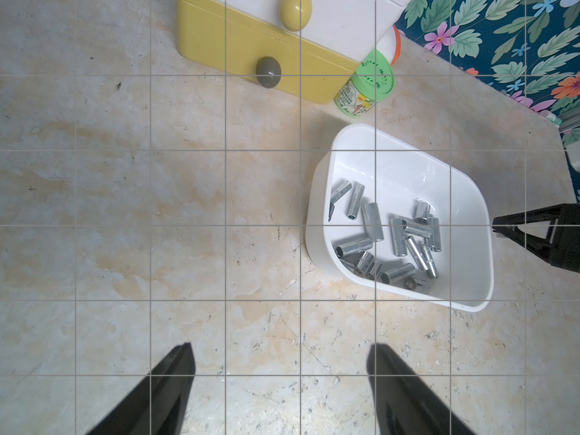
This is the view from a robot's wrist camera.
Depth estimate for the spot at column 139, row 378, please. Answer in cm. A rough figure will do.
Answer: 20 centimeters.
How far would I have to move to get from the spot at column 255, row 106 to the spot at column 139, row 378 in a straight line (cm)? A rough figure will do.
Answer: 28 centimeters.
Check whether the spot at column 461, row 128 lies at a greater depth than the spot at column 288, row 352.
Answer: Yes.
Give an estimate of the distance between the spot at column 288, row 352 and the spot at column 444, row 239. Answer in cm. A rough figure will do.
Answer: 28 centimeters.
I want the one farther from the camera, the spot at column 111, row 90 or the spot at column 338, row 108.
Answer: The spot at column 338, row 108.
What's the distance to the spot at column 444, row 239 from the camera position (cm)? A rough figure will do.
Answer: 37 centimeters.
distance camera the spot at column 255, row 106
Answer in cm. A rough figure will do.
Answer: 30 centimeters.
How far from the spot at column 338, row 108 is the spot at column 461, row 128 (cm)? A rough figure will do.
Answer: 29 centimeters.
